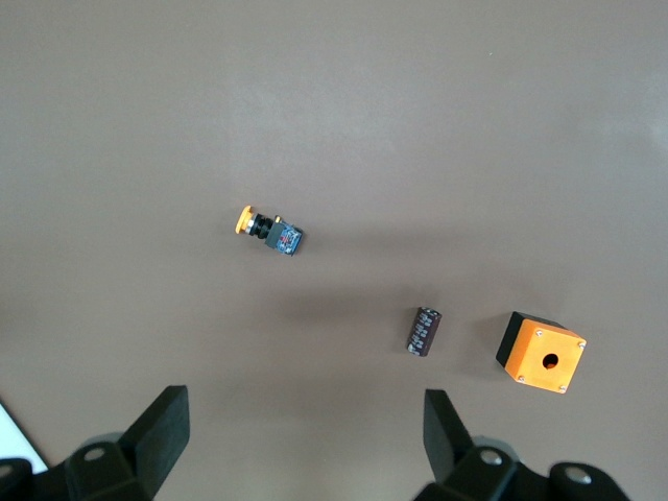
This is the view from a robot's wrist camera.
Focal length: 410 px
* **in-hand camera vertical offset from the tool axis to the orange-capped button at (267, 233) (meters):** up: 0.043
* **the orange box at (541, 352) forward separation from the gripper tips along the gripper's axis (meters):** 0.334
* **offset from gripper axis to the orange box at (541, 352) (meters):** right: 0.274, then down: 0.108
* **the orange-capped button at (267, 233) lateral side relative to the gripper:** left
